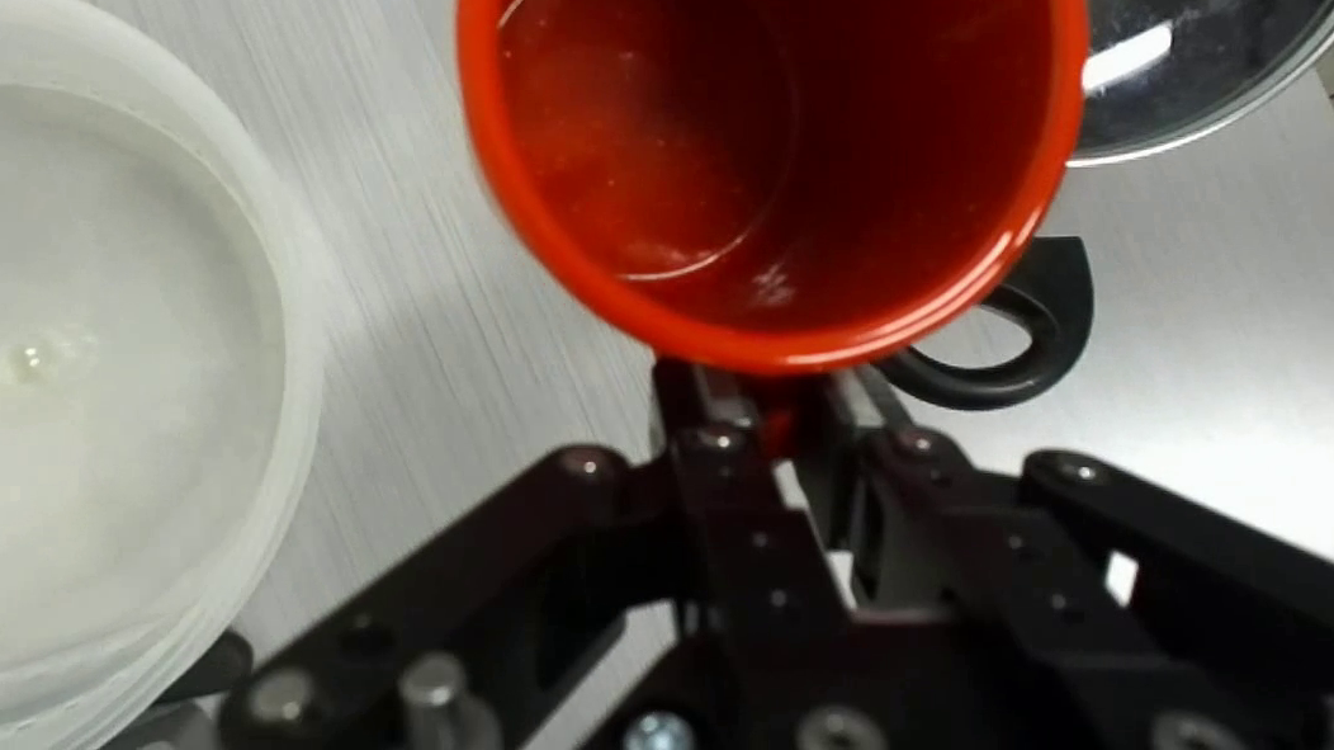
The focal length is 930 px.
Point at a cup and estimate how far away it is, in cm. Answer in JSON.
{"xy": [774, 12], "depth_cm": 20.3}
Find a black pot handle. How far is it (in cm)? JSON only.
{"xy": [1039, 297], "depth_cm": 27.8}
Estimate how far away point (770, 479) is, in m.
0.120
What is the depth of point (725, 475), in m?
0.120
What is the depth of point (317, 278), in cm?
37.0
